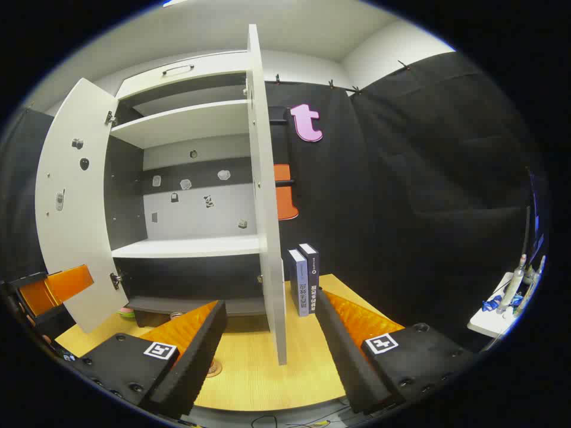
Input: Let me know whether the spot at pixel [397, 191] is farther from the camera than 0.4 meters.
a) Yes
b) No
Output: a
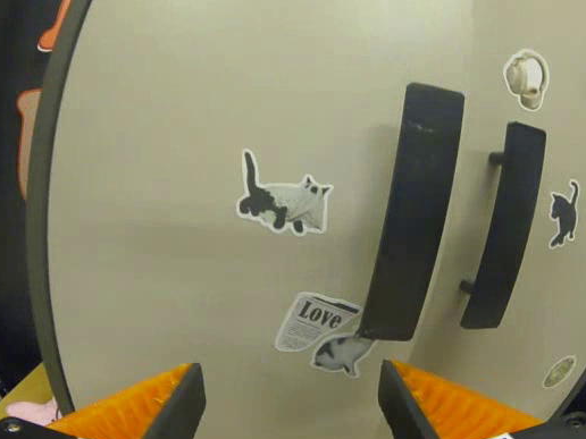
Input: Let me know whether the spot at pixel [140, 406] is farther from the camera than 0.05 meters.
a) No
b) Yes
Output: b
